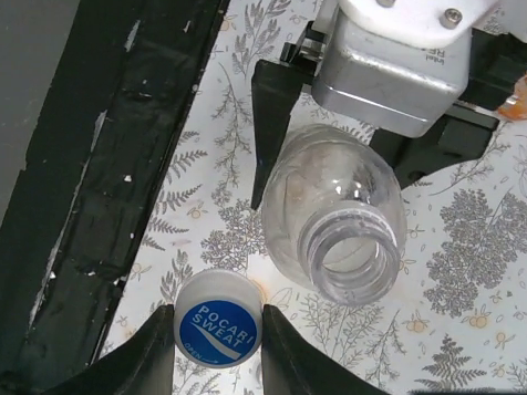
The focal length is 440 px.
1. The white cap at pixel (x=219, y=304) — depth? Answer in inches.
About 5.1 in.
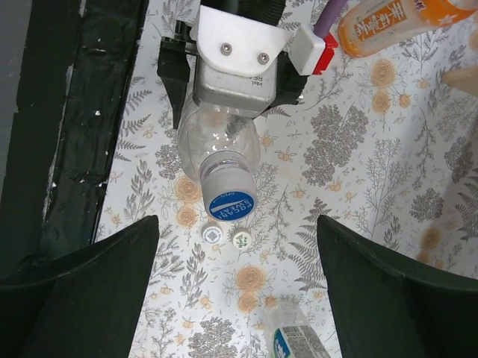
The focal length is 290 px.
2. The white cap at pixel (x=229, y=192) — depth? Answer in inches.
About 6.0 in.
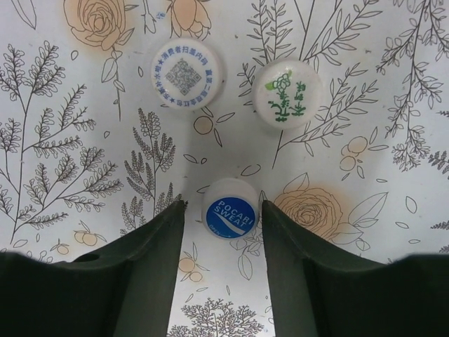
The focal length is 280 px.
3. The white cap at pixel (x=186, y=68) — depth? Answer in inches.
About 4.4 in.
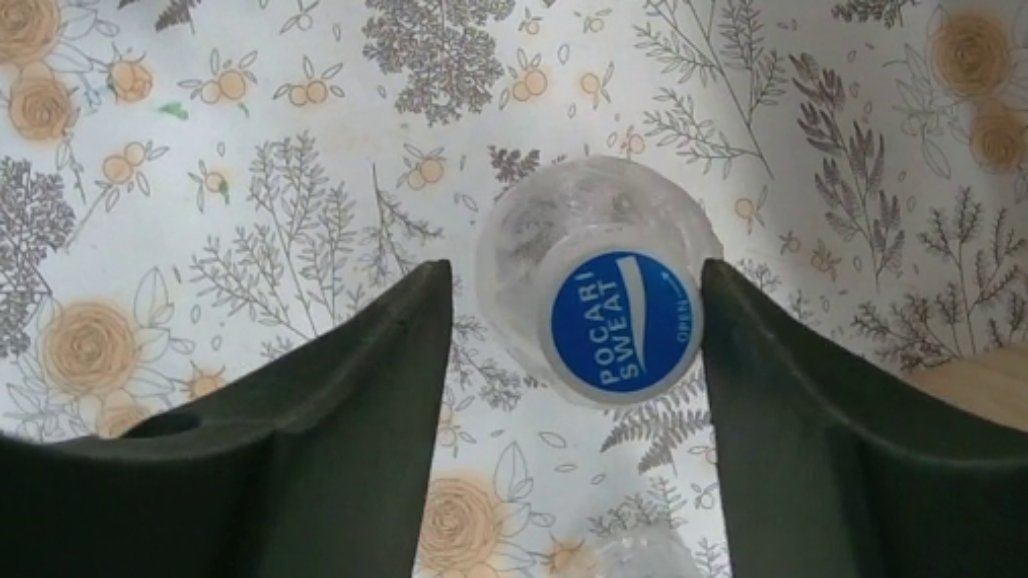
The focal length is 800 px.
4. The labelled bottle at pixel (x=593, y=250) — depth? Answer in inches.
About 5.4 in.
